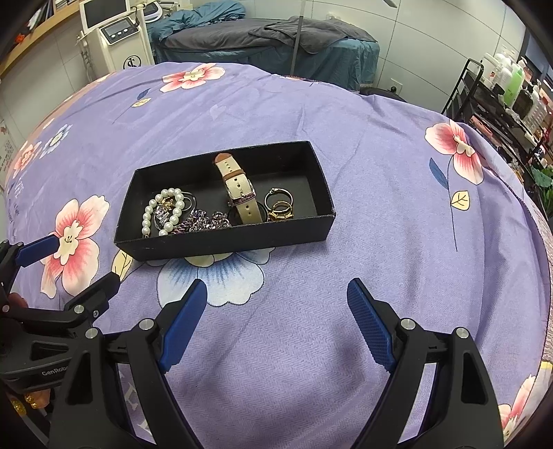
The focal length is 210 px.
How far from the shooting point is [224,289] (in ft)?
0.560

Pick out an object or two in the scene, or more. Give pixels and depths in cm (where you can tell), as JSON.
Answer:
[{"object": "silver chain", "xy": [204, 225]}, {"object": "beige strap", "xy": [238, 187], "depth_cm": 15.7}, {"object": "black open box", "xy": [225, 238], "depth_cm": 16.6}, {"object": "pearl bracelet", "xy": [149, 214]}]

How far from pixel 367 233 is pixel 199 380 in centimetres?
19.8

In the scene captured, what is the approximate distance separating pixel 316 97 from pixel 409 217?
0.273 m

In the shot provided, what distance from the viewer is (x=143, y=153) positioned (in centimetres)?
26.3

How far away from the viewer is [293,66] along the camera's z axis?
691 millimetres

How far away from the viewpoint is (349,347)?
0.136 metres

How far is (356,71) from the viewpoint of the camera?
0.702 m

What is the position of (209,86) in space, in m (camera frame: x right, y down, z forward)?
(-0.138, -0.286, 0.364)

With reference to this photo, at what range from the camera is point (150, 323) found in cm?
6.4

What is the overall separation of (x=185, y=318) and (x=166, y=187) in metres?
0.192

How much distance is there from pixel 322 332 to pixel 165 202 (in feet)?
0.661

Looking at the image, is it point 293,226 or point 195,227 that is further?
point 195,227

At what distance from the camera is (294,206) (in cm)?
21.3

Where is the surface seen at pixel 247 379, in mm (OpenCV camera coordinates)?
(-21, 118, 128)

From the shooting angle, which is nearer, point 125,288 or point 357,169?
point 125,288

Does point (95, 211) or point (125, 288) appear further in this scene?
point (95, 211)

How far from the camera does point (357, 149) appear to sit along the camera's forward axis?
0.254m
